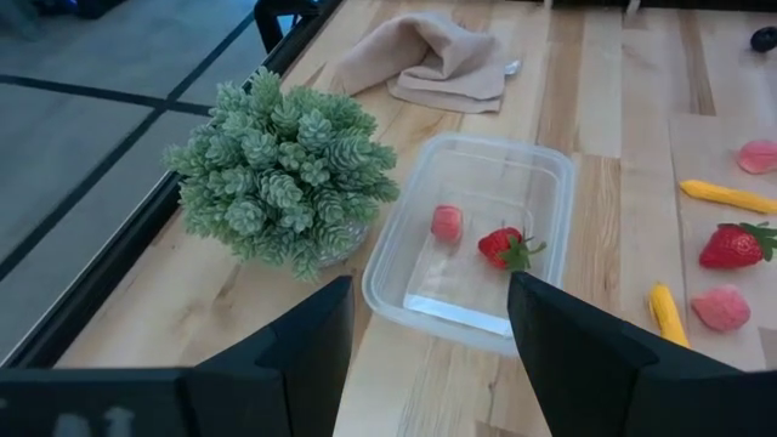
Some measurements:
- Should the robot shift its gripper right or left to make more space between the gripper and the strawberry @ (509, 248)?
- left
- In a straight line, is the tupperware @ (474, 238) more than 10 cm from where the gripper's fingertips are? (yes/no)
- yes
